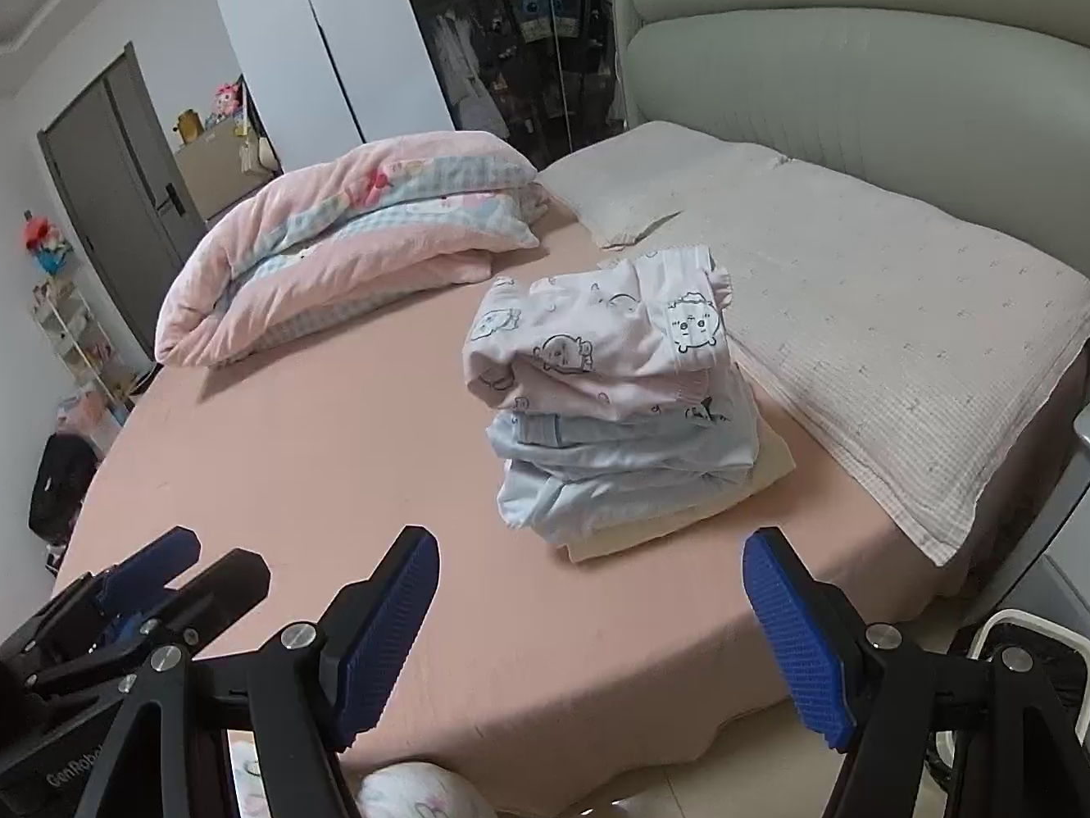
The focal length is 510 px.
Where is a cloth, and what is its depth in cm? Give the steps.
Pixel: (620, 341)
Edges: (463, 364), (721, 322)
Size in pixels = sqrt((721 - 463)**2 + (364 - 322)**2) = 261 px
Real size ~ 16.0 cm
Distance = focal length * real size / size in pixels = 510 * 16.0 / 261 = 31.3 cm
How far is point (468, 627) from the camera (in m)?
0.40
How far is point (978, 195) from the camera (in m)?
0.46
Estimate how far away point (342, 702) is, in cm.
6.5
